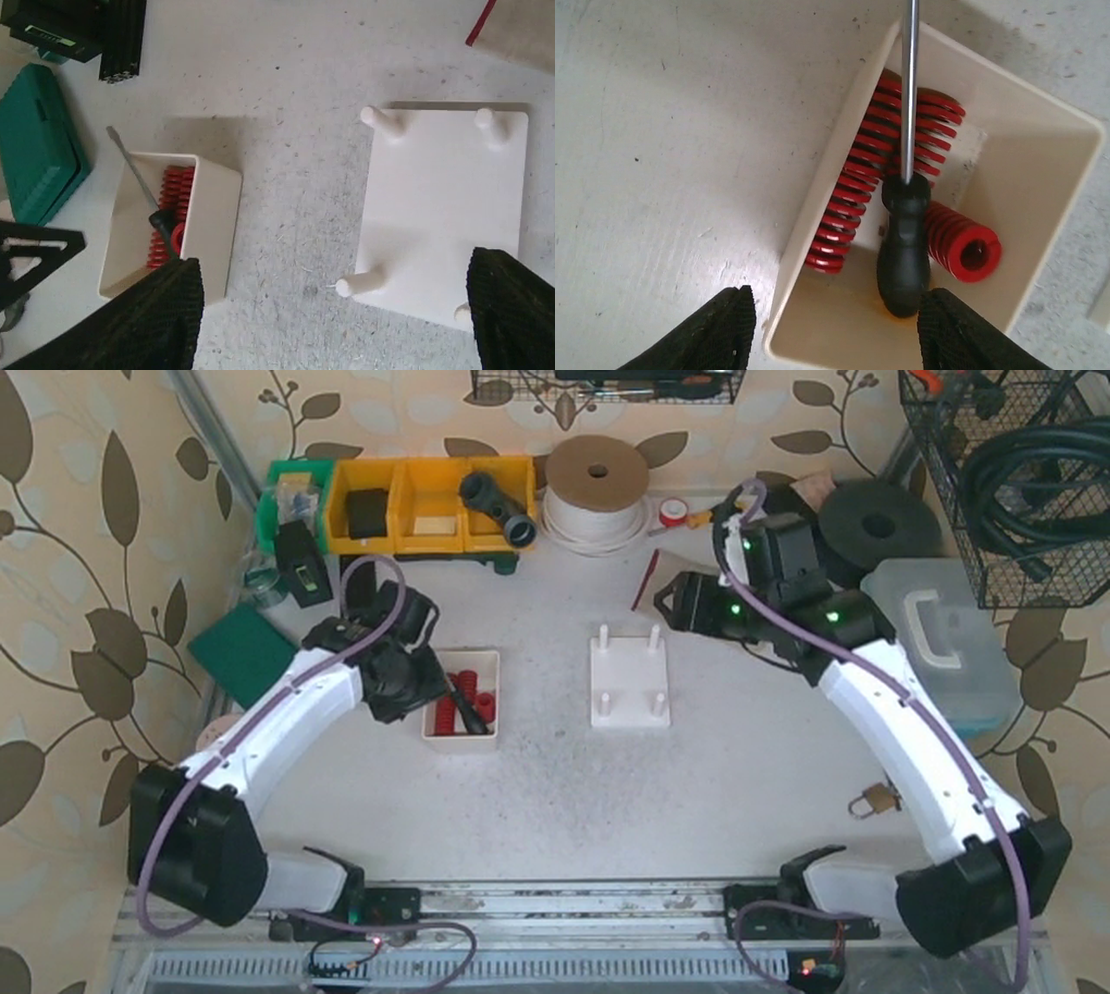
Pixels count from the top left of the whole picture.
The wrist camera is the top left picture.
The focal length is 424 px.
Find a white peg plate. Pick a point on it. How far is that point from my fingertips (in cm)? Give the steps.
Where the fingertips would meet: at (326, 274), depth: about 9.6 cm
White peg plate: at (439, 195), depth: about 32.6 cm
Forward = object depth - fingertip depth = 32.6 - 9.6 = 23.0 cm
Right of the fingertips: about 9.0 cm
Down from the fingertips: about 1.9 cm
Straight-line distance = sqrt(forward^2 + right^2 + down^2) = sqrt(23.0^2 + 9.0^2 + 1.9^2) = 24.8 cm
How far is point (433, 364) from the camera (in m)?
0.313
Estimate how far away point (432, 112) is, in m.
0.343
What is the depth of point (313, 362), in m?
0.360
